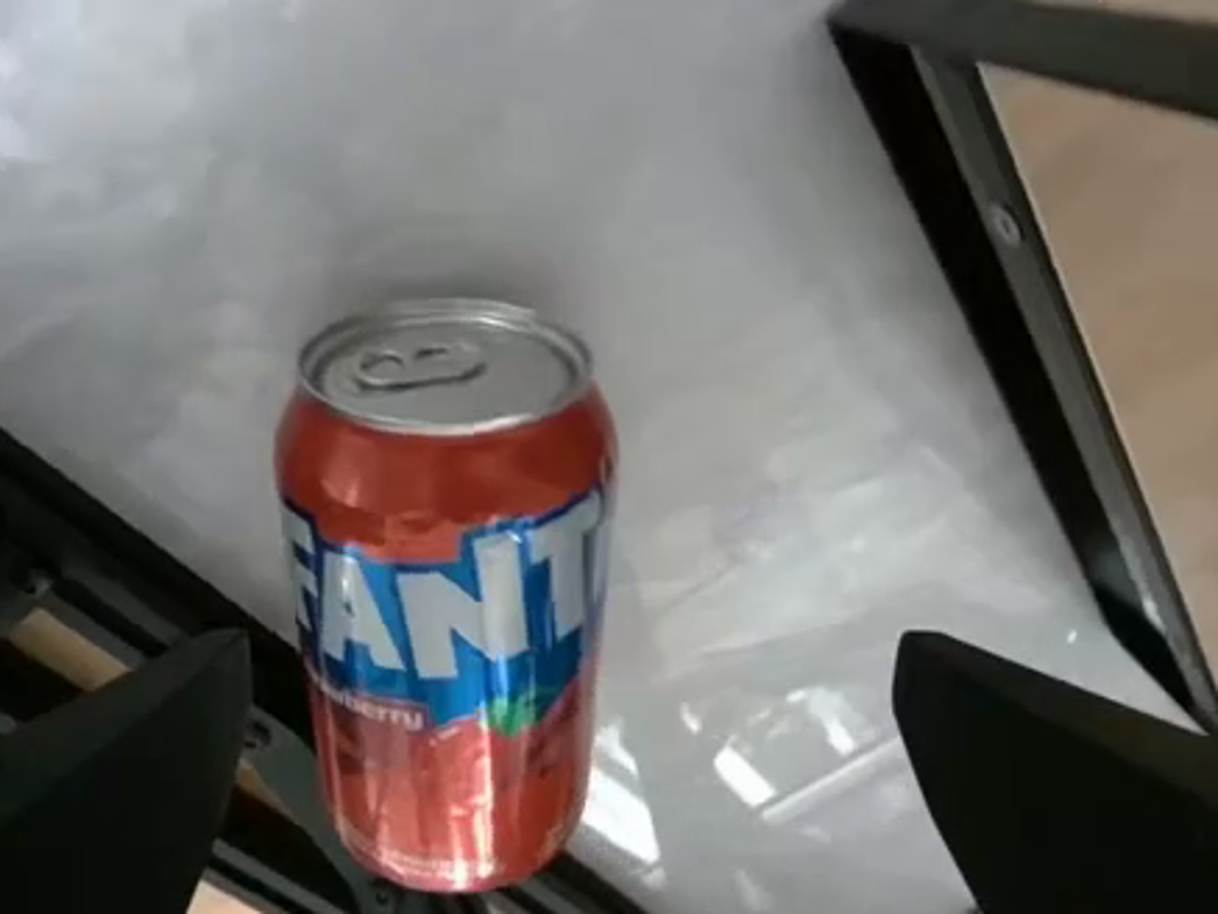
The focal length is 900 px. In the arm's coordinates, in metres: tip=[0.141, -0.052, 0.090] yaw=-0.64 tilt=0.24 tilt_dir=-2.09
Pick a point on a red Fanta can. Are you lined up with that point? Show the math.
Red Fanta can: at (447, 603)
Going straight down, the gripper lands at: (541, 508)
Gap right in the image ~ -0.015 m
Gap up in the image ~ -0.015 m
Image right, in the arm's axes = (cos(yaw), sin(yaw)) = (cos(-0.64), sin(-0.64)) = (0.802, -0.597)
Image up, in the arm's axes = (-sin(yaw), cos(yaw)) = (0.597, 0.802)
Move = gap right * image right + gap up * image up = -0.015 * (0.802, -0.597) + (-0.015) * (0.597, 0.802) = (-0.021, -0.003) m
New position = tip + move = (0.141, -0.052) + (-0.021, -0.003) = (0.120, -0.055) m
Distance to move = sqrt((-0.021)**2 + (-0.003)**2) = 0.021 m
Lined up (within 0.02 m)? 0.021 >= 0.02, so no
